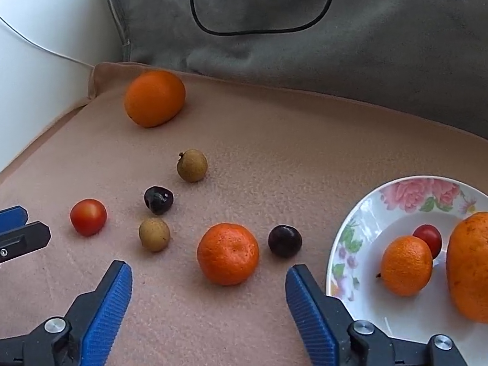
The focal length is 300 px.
- Suppose the small brown fruit near (x=154, y=234) gets bumped rightward in the photo. Does that move it toward the centre?
- Yes.
- Suppose the image is rotated so its left edge becomes the top edge. Would the small brown fruit near (x=154, y=234) be below or above the large orange near (x=228, y=249)?
- Above.
- Measuring x from the photo's centre, increasing to the left, is the cherry tomato near (x=88, y=215)'s horizontal error negative or positive?
- Positive.
- If a tape measure were stretched from the cherry tomato near (x=88, y=215) to the large orange near (x=228, y=249), which way would it unroll in the image, left or right?
- Right.
